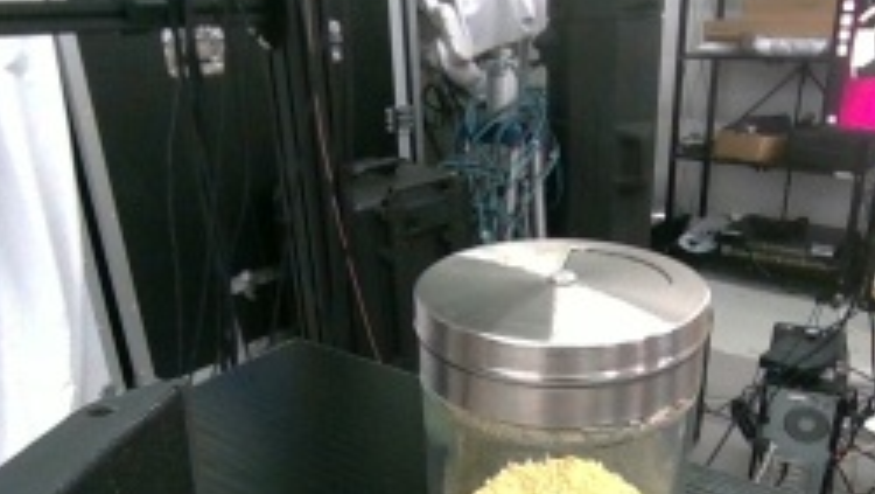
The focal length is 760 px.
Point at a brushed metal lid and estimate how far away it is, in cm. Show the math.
Location: (565, 320)
Endpoints: (418, 332), (708, 332)
Apparent span = 708 - 418 = 290 px
Real span ≈ 4.5 cm
Depth = focal length × real span / apparent span = 760 × 4.5 / 290 = 11.8 cm
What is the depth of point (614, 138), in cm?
224.2
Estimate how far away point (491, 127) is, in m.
2.27
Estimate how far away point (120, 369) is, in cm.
187.2
